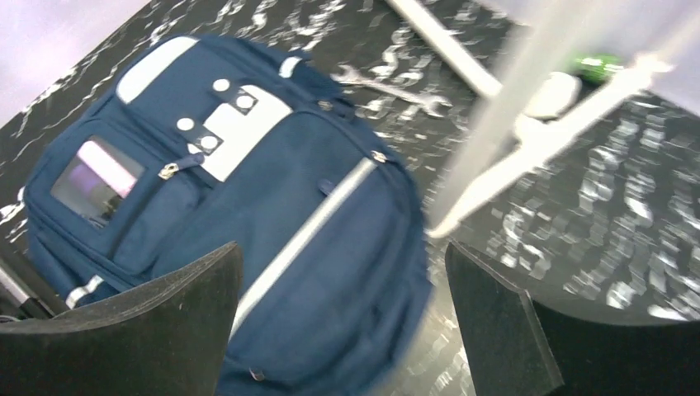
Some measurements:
true distance the surface at x=134, y=96 to the surface at x=316, y=114 - 208 millimeters
true distance the surface at x=403, y=56 to the surface at x=536, y=115 - 209 millimeters
true distance the surface at x=659, y=28 to the surface at x=584, y=54 - 83 millimeters
distant one of the surface at x=134, y=96, the surface at x=403, y=56 - The surface at x=403, y=56
the surface at x=536, y=272 depth from viewpoint - 434 millimeters
camera-to-surface at x=316, y=114 distance - 376 millimeters
